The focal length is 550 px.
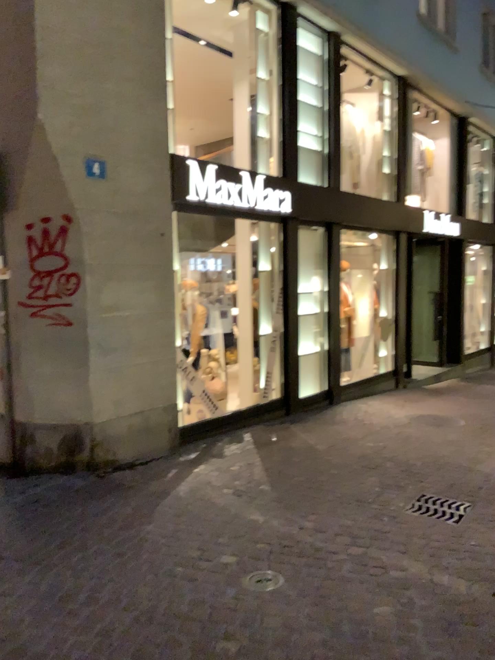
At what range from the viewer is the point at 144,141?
16.2 ft

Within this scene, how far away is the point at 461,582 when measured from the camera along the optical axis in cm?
281

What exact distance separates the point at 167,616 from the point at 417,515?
1.94 m

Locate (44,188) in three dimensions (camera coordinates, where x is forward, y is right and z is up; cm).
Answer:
(437, -161, 107)

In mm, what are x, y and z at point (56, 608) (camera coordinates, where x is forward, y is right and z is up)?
(2527, -873, -1314)

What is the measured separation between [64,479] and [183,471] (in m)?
0.94

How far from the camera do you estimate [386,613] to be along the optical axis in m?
2.52

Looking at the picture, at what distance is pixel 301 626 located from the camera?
2416mm

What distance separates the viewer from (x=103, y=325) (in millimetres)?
4633

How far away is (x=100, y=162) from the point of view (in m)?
4.56

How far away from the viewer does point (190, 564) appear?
2.97m

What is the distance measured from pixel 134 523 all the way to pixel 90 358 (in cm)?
155

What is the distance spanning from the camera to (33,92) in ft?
14.0

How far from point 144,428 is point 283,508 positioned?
1693 millimetres

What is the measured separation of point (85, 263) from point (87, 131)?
1061 mm

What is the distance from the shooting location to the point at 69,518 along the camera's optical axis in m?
3.57

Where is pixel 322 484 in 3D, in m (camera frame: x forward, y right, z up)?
(4.30, 0.59, -1.27)

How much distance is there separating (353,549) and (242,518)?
78 cm
